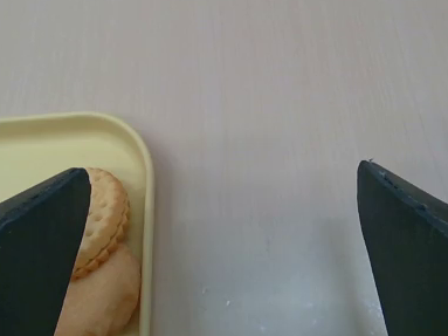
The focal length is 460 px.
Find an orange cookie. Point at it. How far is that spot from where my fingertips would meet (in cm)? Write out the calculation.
Where the fingertips would meet: at (221, 176), depth ≈ 14.9 cm
Orange cookie: at (109, 213), depth ≈ 17.6 cm
Ahead = object depth - fingertip depth = 17.6 - 14.9 = 2.7 cm
Right of the fingertips ≈ -4.3 cm
Down from the fingertips ≈ 1.8 cm
Total distance = √(ahead² + right² + down²) = √(2.7² + (-4.3)² + 1.8²) = 5.4 cm
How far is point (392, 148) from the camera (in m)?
0.20
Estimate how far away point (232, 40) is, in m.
0.24
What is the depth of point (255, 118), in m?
0.21
